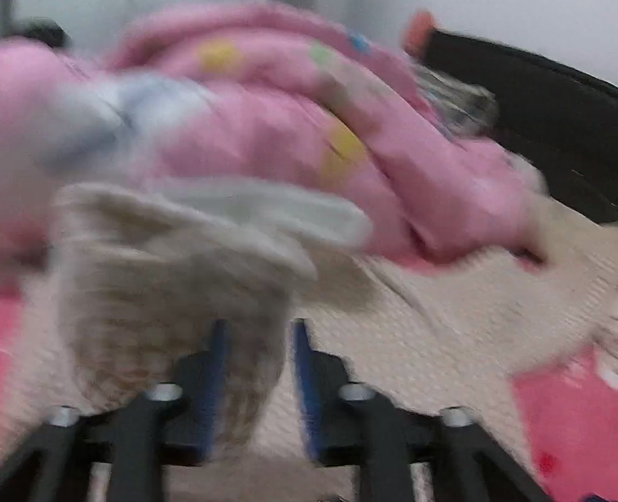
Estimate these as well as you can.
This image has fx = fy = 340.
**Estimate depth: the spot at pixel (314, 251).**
33.8 cm

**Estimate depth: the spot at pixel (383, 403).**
7.6 cm

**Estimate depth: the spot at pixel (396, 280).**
40.1 cm

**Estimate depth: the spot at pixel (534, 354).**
32.9 cm

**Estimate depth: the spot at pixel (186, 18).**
41.6 cm

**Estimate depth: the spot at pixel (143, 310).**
10.1 cm

